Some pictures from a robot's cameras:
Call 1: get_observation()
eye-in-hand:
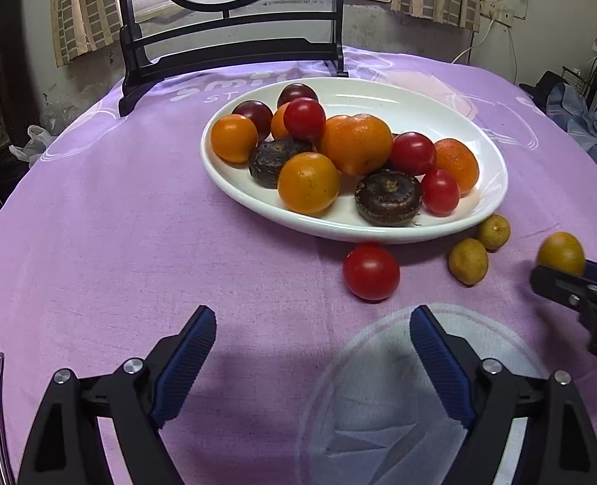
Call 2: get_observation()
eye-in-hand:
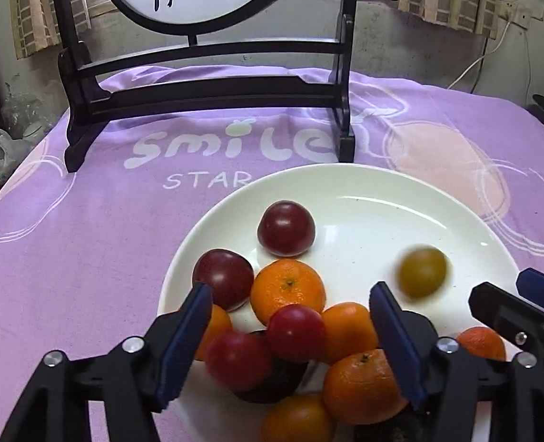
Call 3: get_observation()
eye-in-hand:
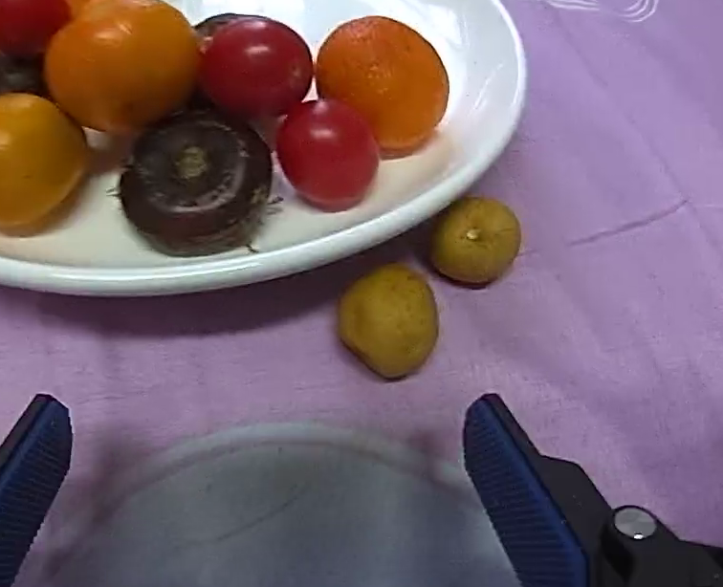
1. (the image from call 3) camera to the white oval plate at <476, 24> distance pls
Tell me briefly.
Estimated at 21.4 cm.
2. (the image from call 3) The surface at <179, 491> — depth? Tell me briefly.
The camera is 13.0 cm from the surface at <179, 491>.
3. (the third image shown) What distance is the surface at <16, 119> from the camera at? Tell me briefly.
It's 12.7 cm away.
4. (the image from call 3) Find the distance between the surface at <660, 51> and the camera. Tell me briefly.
Roughly 26.9 cm from the viewpoint.
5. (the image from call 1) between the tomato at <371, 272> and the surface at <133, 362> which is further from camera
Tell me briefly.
The tomato at <371, 272>.
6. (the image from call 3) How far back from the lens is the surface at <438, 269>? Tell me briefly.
17.1 cm.
